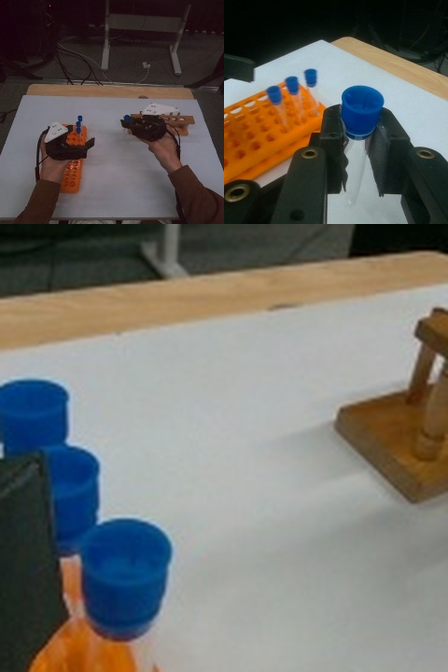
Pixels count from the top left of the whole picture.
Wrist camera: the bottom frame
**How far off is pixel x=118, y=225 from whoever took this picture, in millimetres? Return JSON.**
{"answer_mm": 2165}

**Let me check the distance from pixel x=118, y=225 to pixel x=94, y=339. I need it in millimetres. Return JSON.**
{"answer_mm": 1896}

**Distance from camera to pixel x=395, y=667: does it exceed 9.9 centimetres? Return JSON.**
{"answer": true}

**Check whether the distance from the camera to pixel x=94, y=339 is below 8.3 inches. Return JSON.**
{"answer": false}

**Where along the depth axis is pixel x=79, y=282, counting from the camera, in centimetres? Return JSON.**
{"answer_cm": 182.7}

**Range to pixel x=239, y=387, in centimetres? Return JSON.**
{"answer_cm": 37.8}

